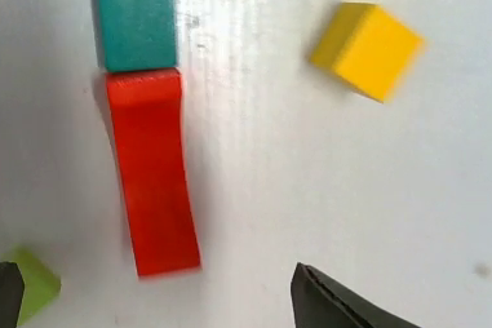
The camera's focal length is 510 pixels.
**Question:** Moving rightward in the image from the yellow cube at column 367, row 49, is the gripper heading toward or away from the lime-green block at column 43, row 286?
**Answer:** away from

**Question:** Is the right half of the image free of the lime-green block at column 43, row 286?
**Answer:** yes

